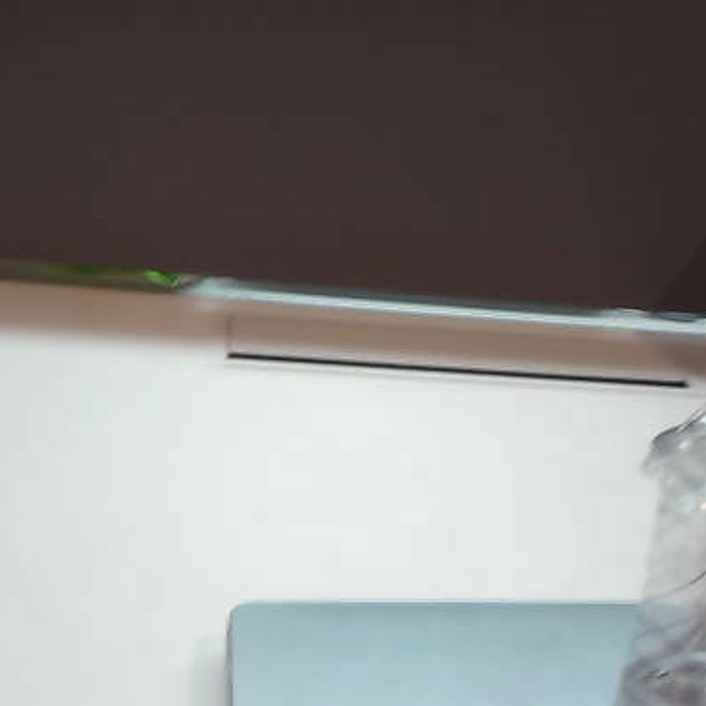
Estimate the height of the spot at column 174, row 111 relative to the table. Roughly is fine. 147 mm.
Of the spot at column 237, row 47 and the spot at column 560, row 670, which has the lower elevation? The spot at column 560, row 670.
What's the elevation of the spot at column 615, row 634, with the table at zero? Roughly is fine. 21 mm.
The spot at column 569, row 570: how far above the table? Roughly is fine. 0 mm.
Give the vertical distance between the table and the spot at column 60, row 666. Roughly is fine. 0 mm.
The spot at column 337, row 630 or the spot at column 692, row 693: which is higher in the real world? The spot at column 692, row 693.
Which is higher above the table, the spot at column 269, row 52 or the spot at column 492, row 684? The spot at column 269, row 52.
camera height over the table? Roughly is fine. 237 mm.
